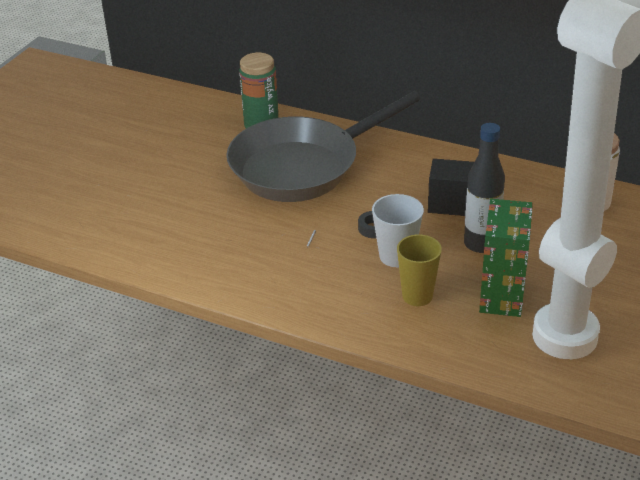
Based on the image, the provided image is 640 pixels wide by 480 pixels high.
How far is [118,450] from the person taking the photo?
274.6 centimetres

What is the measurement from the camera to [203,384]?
2914mm

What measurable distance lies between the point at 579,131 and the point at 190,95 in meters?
1.064

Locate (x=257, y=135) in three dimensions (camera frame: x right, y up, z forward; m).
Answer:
(-0.120, 0.200, 2.100)

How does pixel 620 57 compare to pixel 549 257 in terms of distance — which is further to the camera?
pixel 549 257

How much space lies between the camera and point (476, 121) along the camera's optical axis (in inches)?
95.18

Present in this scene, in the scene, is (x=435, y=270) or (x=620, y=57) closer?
(x=620, y=57)

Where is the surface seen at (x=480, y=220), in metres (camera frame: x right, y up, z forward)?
(0.265, 0.032, 1.807)

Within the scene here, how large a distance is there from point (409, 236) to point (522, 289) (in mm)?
194

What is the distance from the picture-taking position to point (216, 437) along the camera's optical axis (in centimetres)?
276.9

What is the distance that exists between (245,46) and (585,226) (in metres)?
1.274

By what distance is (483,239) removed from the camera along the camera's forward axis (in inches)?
72.06

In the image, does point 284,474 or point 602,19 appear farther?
point 284,474

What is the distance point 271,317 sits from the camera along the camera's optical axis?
174.0 cm

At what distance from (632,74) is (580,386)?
2.743ft

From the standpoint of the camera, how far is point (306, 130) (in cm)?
211.5

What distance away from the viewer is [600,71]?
4.411 feet
